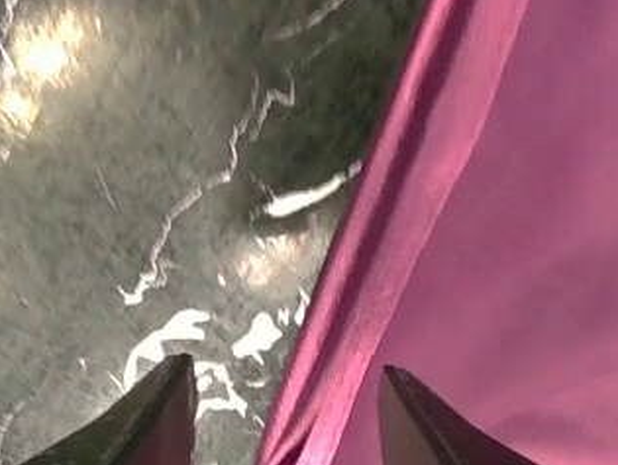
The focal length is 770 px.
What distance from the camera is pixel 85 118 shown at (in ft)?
0.563

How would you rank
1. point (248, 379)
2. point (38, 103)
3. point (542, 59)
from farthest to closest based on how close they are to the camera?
1. point (248, 379)
2. point (38, 103)
3. point (542, 59)

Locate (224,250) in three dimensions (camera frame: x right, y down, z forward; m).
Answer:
(-0.020, 0.004, 0.181)

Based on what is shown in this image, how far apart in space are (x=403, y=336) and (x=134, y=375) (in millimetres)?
72

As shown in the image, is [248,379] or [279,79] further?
[248,379]

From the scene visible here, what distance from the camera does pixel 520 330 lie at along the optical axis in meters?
0.176

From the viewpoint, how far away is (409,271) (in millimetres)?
168

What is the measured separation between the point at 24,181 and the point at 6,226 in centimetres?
1.4

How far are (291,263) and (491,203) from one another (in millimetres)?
48

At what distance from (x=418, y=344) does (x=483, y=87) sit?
61 millimetres

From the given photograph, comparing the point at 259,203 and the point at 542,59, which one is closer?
the point at 542,59

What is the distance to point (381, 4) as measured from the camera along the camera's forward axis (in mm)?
155

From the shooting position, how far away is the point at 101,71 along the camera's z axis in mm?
167

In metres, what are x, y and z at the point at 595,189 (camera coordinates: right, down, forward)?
(0.059, -0.009, 0.161)

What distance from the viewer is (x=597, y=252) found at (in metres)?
0.168

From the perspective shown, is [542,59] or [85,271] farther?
[85,271]

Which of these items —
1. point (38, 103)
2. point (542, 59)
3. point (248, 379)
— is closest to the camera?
point (542, 59)

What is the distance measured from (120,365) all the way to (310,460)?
0.057m

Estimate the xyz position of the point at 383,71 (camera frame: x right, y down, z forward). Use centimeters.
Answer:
(1.5, -3.3, 16.0)

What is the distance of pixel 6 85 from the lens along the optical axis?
0.170 metres

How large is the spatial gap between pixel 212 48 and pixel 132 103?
0.022 metres

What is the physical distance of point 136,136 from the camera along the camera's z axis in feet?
0.564

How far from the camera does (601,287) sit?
173 millimetres
